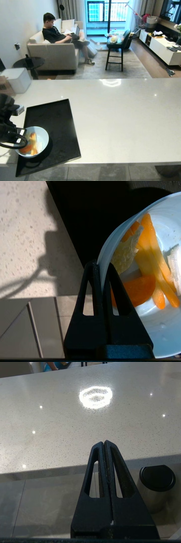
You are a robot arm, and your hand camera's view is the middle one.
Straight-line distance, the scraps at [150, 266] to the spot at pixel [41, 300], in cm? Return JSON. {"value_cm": 79.5}
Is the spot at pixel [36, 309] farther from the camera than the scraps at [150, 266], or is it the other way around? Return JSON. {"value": "spot at pixel [36, 309]"}
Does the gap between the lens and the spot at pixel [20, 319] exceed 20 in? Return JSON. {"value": true}
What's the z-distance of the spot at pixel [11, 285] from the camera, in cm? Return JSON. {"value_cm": 22.6}
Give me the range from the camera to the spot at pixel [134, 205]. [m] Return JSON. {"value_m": 0.183}
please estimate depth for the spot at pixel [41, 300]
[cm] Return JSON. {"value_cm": 85.3}
